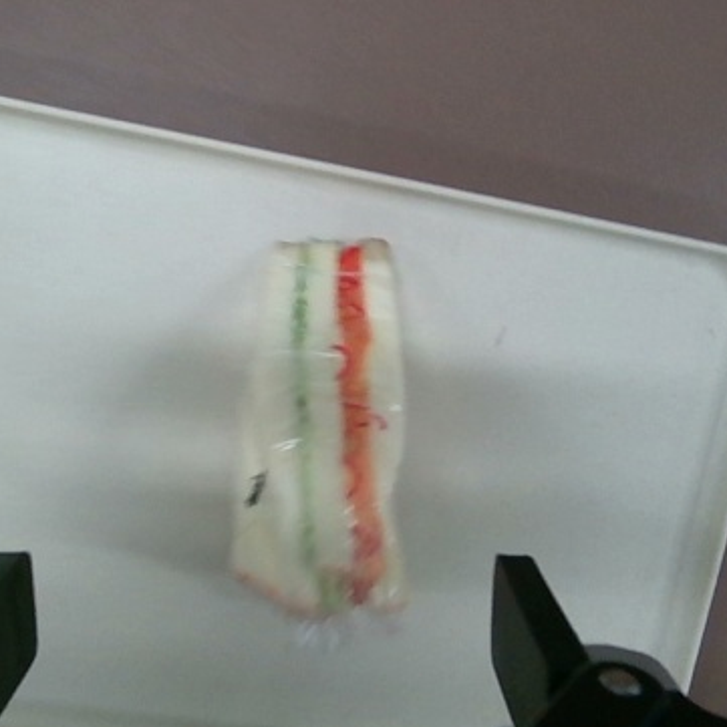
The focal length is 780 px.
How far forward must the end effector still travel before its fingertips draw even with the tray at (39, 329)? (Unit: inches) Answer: 5.9 inches.
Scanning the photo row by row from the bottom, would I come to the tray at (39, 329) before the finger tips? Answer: No.
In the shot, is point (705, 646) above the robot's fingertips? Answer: No.
